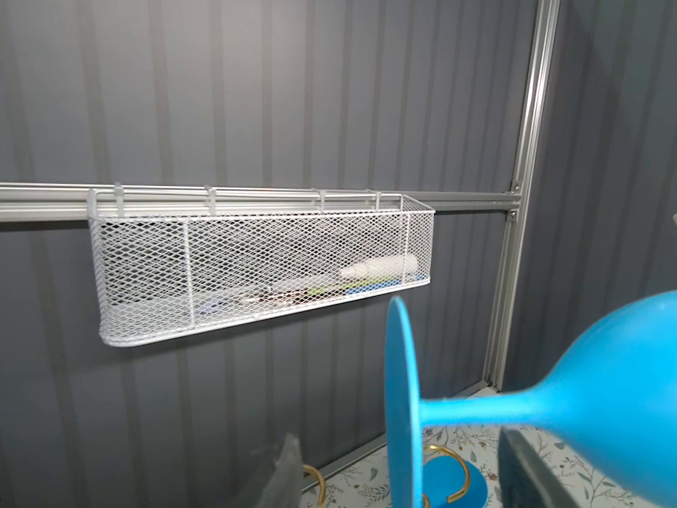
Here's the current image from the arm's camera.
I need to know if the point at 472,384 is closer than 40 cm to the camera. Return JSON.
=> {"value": false}
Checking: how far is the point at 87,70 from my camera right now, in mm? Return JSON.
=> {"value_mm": 389}
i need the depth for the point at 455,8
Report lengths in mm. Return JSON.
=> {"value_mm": 577}
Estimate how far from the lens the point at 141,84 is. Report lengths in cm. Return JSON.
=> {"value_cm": 41.0}
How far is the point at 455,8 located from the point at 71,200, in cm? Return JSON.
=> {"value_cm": 60.9}
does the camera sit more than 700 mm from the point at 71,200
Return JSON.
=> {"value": false}
